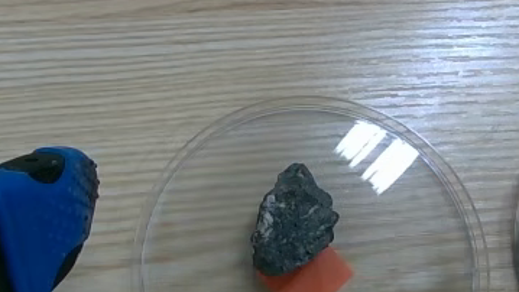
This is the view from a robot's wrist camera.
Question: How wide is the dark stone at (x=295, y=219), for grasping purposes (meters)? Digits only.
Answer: 0.03

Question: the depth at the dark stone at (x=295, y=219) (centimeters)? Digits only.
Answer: 15

